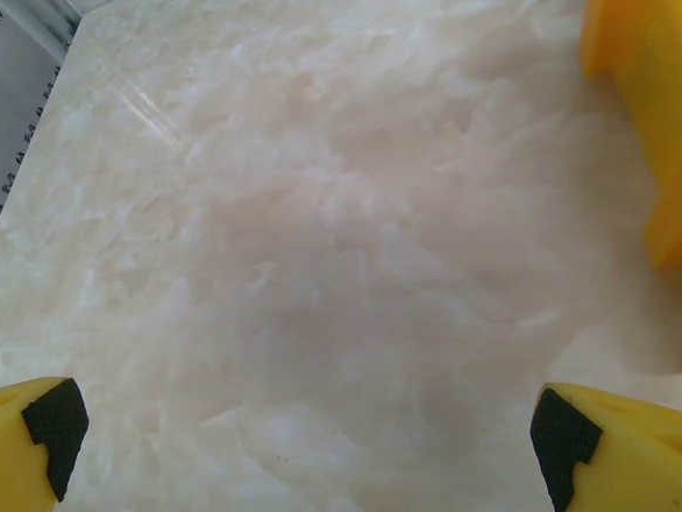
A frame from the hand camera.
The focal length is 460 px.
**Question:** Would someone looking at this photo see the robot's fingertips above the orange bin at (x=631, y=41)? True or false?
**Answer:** False

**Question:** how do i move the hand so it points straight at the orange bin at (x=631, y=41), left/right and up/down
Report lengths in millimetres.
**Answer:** Right by 115 millimeters; up by 64 millimeters

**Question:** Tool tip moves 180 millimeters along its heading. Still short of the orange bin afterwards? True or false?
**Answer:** False

